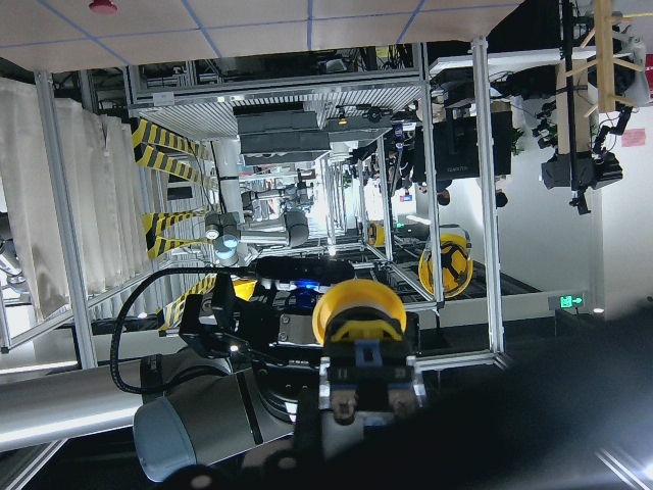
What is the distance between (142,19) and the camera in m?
0.974

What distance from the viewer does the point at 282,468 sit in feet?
0.358

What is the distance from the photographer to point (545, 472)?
0.109 m

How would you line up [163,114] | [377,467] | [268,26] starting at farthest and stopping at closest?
[163,114], [268,26], [377,467]

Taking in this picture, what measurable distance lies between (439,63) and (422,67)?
0.072 m

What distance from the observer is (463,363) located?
143.0 centimetres

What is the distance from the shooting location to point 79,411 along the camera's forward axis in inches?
20.68

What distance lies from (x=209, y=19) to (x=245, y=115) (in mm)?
1096

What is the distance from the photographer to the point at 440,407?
0.106 m

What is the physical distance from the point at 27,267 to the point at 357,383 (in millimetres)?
2630

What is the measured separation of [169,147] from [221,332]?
7.166ft

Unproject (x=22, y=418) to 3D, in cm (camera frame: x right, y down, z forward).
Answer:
(-33.8, 18.9, 52.0)

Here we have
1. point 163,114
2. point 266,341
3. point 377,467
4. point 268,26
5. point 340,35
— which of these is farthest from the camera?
point 163,114

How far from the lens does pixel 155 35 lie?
3.514 feet

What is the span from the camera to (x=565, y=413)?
12.2 cm

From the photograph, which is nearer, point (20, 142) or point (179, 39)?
point (179, 39)

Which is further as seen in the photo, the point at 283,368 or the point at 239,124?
the point at 239,124

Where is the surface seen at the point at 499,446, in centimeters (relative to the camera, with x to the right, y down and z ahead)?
(3.8, 4.4, 10.5)

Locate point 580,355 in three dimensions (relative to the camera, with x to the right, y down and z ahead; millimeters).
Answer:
(74, 32, 139)

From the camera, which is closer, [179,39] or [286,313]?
[286,313]

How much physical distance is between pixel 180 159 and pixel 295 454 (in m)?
2.566

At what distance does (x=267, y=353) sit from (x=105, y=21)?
3.115 ft

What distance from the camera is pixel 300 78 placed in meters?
1.935
